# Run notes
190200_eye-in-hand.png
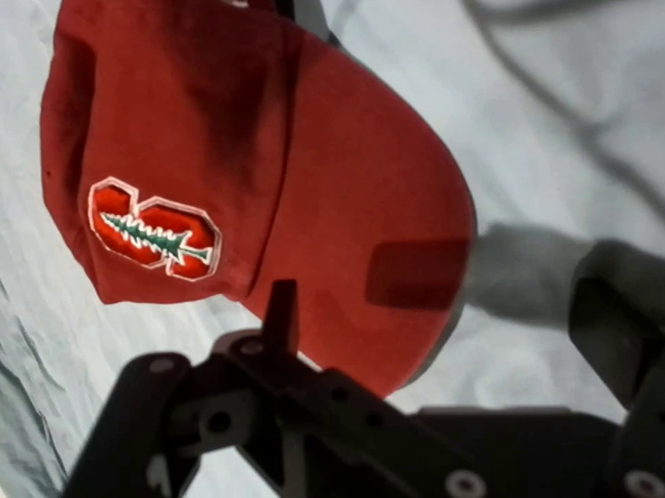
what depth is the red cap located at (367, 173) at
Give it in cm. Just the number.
17.9
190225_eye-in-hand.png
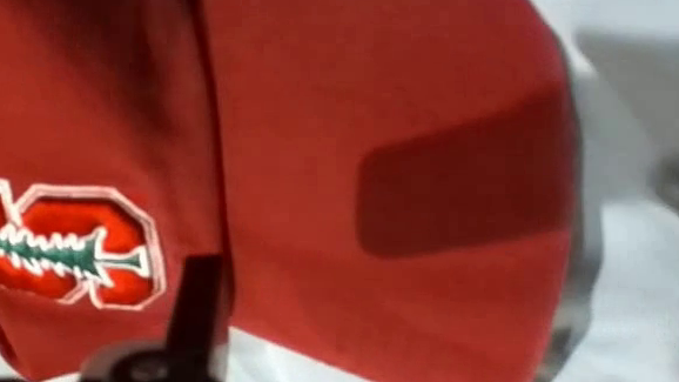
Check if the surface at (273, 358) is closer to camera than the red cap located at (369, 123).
No.
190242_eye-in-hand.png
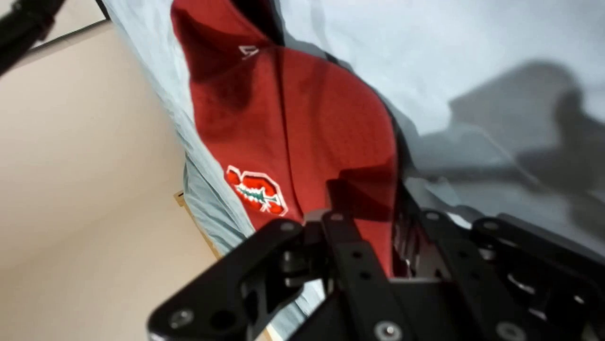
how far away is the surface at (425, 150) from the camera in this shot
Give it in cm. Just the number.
15.3
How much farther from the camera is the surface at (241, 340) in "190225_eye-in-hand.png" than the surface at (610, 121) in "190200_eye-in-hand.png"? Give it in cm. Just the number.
19.1
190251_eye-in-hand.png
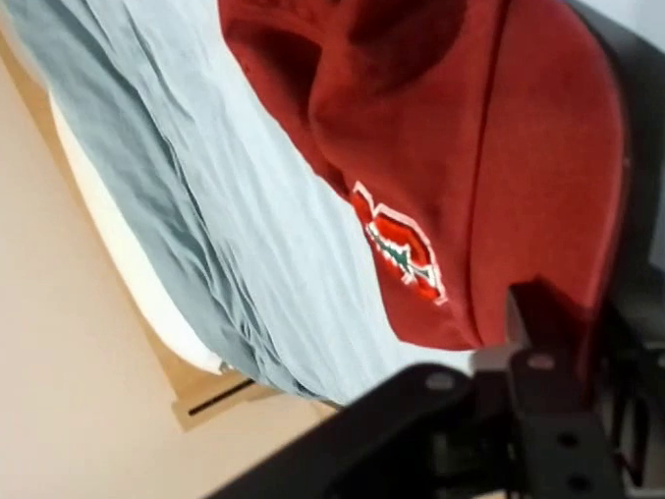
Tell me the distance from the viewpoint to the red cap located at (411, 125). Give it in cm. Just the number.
19.5
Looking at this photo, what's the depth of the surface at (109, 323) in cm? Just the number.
152.0
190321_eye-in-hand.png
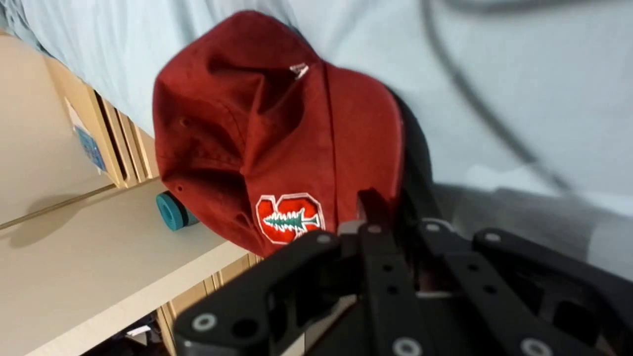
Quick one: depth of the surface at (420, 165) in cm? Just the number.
17.5
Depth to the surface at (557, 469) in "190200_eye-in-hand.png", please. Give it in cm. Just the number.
8.2
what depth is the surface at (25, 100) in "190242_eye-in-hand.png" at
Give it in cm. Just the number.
133.8
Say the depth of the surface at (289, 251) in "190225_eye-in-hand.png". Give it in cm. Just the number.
19.3
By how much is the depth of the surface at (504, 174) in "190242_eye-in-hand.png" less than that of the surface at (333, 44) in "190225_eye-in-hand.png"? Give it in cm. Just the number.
4.5
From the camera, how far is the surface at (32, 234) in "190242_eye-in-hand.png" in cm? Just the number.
176.7
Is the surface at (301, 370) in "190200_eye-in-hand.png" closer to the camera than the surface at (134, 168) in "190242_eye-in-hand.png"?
Yes.
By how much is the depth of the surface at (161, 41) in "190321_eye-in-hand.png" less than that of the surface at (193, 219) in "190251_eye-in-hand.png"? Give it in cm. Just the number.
81.8
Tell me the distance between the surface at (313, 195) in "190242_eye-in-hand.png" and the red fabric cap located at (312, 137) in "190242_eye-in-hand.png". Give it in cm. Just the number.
3.4
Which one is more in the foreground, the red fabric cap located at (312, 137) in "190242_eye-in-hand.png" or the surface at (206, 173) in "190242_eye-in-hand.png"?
red fabric cap located at (312, 137) in "190242_eye-in-hand.png"
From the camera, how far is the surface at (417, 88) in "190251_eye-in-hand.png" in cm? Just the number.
19.4
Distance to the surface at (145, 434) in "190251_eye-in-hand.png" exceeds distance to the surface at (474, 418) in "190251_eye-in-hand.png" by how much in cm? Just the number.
141.2
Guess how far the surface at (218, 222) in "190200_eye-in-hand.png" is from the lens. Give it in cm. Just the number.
19.5
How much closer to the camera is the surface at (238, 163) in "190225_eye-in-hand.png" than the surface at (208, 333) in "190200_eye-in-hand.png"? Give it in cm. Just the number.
16.9
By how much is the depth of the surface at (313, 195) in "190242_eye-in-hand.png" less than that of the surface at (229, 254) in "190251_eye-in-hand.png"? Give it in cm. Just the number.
84.2
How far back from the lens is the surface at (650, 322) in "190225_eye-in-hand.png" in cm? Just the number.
16.5
